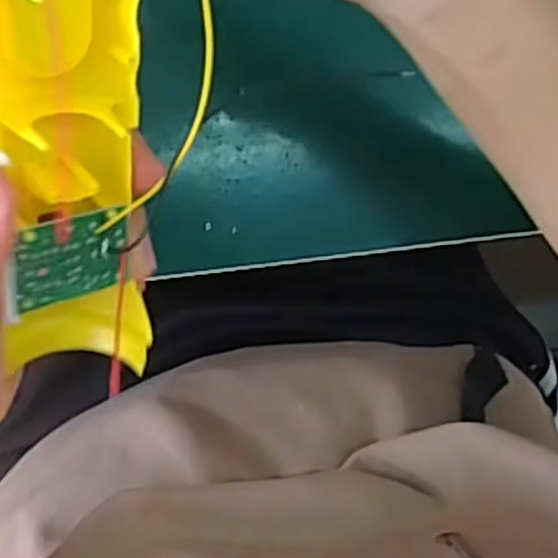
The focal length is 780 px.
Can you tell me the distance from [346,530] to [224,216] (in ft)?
0.46

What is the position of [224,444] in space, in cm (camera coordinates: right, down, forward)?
(-2.7, 7.6, 37.4)

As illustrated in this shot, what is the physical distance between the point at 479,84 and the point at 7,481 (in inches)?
12.56

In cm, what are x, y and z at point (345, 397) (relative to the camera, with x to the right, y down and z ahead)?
(3.1, 5.8, 40.5)

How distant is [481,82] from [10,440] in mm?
317

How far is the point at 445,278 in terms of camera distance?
1.679 ft

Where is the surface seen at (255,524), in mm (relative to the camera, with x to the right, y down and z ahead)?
(-11, 101, 337)

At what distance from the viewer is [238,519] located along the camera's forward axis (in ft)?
1.12

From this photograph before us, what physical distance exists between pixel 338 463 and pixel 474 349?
0.334 ft

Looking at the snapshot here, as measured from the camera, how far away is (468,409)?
0.42 m

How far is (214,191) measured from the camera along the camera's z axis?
0.35 m

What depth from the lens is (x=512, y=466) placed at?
31.9cm

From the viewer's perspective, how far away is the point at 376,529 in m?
0.33

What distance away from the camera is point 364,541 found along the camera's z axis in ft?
1.05

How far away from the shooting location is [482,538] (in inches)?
12.10

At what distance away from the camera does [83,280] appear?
21.8cm
